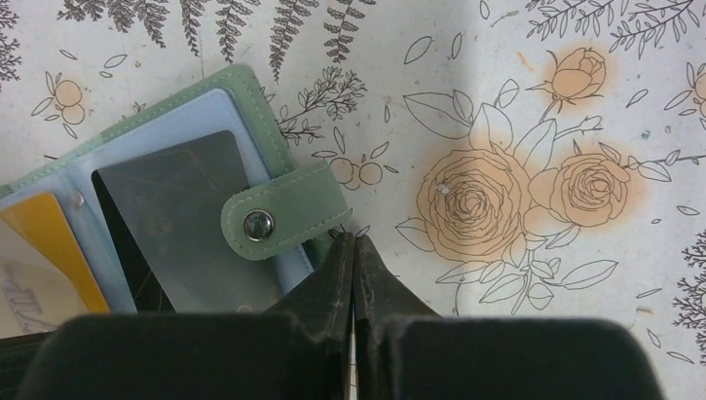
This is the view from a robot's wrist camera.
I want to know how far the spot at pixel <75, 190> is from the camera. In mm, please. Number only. 150
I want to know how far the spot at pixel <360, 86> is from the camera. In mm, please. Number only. 148
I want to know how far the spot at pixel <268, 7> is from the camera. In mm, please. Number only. 147
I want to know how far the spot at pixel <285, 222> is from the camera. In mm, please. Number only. 133
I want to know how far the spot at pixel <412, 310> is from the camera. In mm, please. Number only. 81
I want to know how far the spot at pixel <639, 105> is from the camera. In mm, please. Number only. 143
